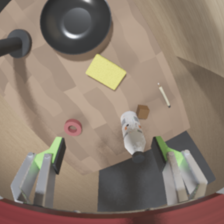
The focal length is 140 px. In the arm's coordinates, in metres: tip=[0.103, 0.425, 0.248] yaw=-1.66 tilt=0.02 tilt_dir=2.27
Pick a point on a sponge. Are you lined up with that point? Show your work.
Sponge: at (105, 72)
Where the gripper would land: (106, 68)
Gap right in the image: about -0.002 m
Gap up in the image: about -0.008 m
Image right, in the arm's axes = (cos(yaw), sin(yaw)) = (cos(-1.66), sin(-1.66)) = (-0.089, -0.996)
Image up, in the arm's axes = (-sin(yaw), cos(yaw)) = (0.996, -0.089)
Move = gap right * image right + gap up * image up = -0.002 * (-0.089, -0.996) + (-0.008) * (0.996, -0.089) = (-0.008, 0.003) m
Target = tip + move = (0.103, 0.425) + (-0.008, 0.003) = (0.095, 0.428) m
Distance to move = sqrt((-0.008)^2 + 0.003^2) = 0.009 m
Lined up (within 0.02 m)? 0.009 < 0.02, so yes
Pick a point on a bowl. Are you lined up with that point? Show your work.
Bowl: at (75, 19)
Where the gripper would land: (106, 68)
Gap right in the image: about -0.082 m
Gap up in the image: about 0.134 m
Image right, in the arm's axes = (cos(yaw), sin(yaw)) = (cos(-1.66), sin(-1.66)) = (-0.089, -0.996)
Image up, in the arm's axes = (-sin(yaw), cos(yaw)) = (0.996, -0.089)
Move = gap right * image right + gap up * image up = -0.082 * (-0.089, -0.996) + 0.134 * (0.996, -0.089) = (0.141, 0.070) m
Target = tip + move = (0.103, 0.425) + (0.141, 0.070) = (0.244, 0.495) m
Distance to move = sqrt(0.141^2 + 0.070^2) = 0.157 m
Lined up (within 0.02 m)? 0.157 >= 0.02, so no
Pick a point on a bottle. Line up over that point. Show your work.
Bottle: at (133, 136)
Where the gripper would land: (106, 68)
Gap right in the image: about 0.067 m
Gap up in the image: about -0.146 m
Image right, in the arm's axes = (cos(yaw), sin(yaw)) = (cos(-1.66), sin(-1.66)) = (-0.089, -0.996)
Image up, in the arm's axes = (-sin(yaw), cos(yaw)) = (0.996, -0.089)
Move = gap right * image right + gap up * image up = 0.067 * (-0.089, -0.996) + (-0.146) * (0.996, -0.089) = (-0.151, -0.054) m
Target = tip + move = (0.103, 0.425) + (-0.151, -0.054) = (-0.048, 0.371) m
Distance to move = sqrt((-0.151)^2 + (-0.054)^2) = 0.160 m
Lined up before moving (within 0.02 m)? 0.160 >= 0.02, so no
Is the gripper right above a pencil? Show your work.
Pencil: at (164, 95)
Where the gripper would land: (106, 68)
Gap right in the image: about 0.184 m
Gap up in the image: about -0.085 m
Image right, in the arm's axes = (cos(yaw), sin(yaw)) = (cos(-1.66), sin(-1.66)) = (-0.089, -0.996)
Image up, in the arm's axes = (-sin(yaw), cos(yaw)) = (0.996, -0.089)
Move = gap right * image right + gap up * image up = 0.184 * (-0.089, -0.996) + (-0.085) * (0.996, -0.089) = (-0.101, -0.176) m
Target = tip + move = (0.103, 0.425) + (-0.101, -0.176) = (0.002, 0.249) m
Distance to move = sqrt((-0.101)^2 + (-0.176)^2) = 0.203 m
Lined up (within 0.02 m)? 0.203 >= 0.02, so no
